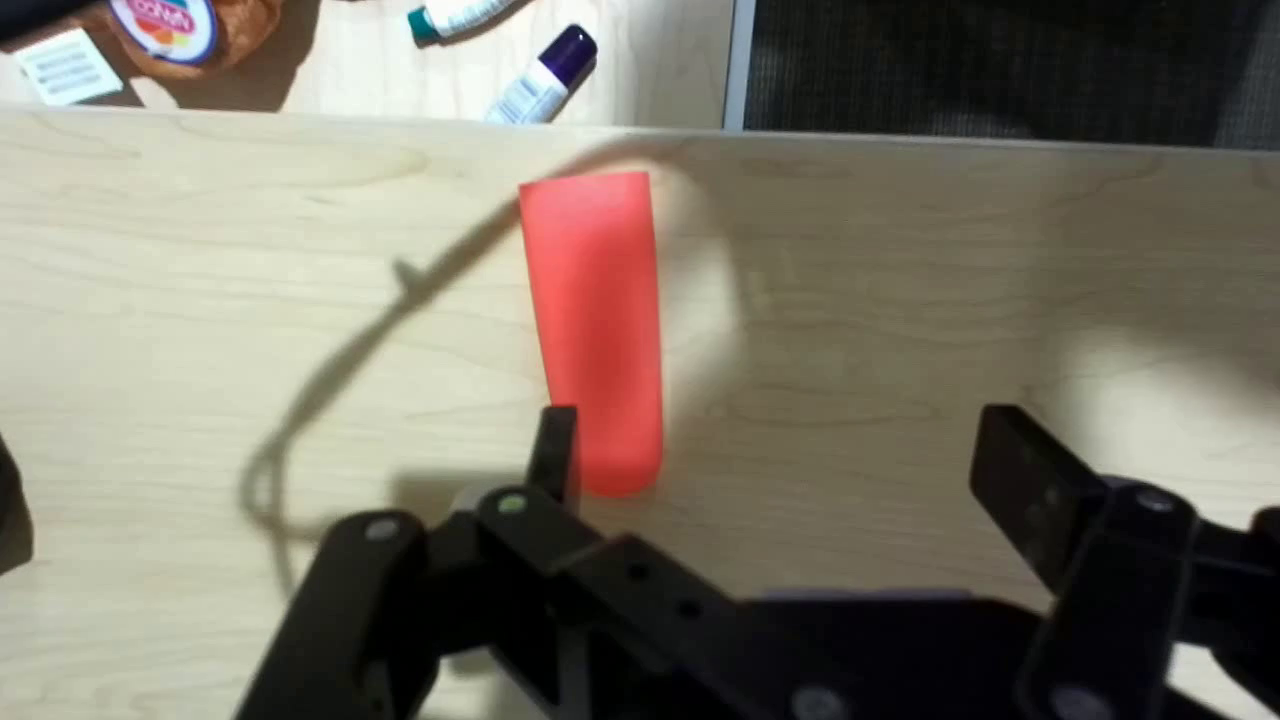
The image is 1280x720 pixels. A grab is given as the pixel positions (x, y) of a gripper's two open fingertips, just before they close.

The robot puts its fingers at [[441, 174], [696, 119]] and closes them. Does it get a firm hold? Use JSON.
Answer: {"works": false, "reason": "slips"}

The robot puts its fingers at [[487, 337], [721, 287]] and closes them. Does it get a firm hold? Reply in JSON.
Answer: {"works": true}

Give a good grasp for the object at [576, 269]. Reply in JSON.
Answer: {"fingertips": [[514, 345], [694, 327]]}

